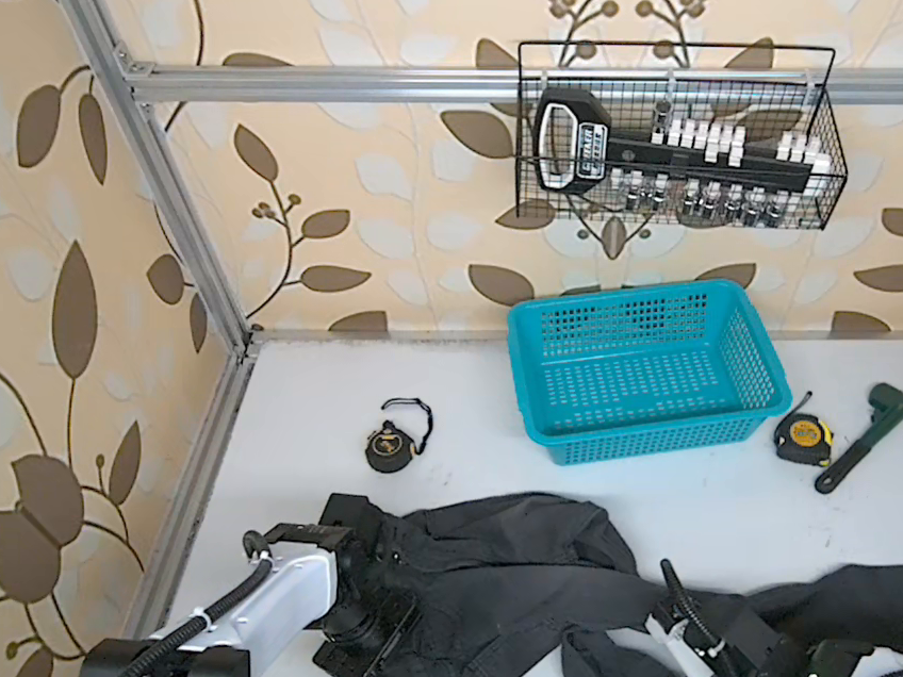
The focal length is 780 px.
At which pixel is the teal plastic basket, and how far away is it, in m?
(647, 370), 1.192 m
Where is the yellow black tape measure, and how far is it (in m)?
(803, 438), 1.075 m
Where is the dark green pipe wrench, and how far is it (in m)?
(890, 406), 1.125 m
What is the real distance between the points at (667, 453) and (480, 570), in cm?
31.7
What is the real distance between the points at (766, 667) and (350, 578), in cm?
36.5
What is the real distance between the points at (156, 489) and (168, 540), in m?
0.072
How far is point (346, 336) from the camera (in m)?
1.248
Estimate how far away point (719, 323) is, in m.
1.187
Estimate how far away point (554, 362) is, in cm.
118.8
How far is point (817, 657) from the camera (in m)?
0.670
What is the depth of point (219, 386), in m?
1.233
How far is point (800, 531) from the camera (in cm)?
102.2
